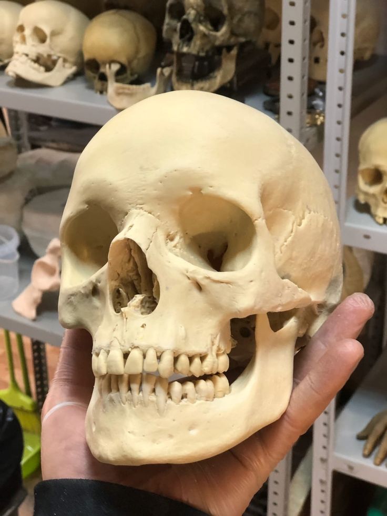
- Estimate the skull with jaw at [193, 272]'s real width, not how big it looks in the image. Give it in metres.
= 0.153
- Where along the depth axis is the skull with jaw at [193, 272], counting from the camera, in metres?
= 0.528
